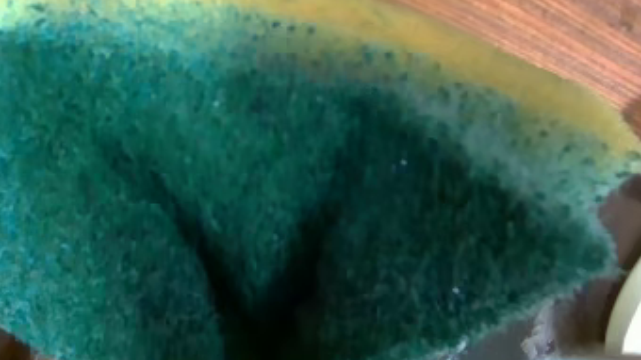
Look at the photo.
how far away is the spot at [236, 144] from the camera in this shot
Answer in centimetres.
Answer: Around 6.4 centimeters
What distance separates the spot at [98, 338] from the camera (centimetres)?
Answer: Around 6.6 centimeters
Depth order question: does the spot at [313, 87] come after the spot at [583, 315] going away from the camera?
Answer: Nope
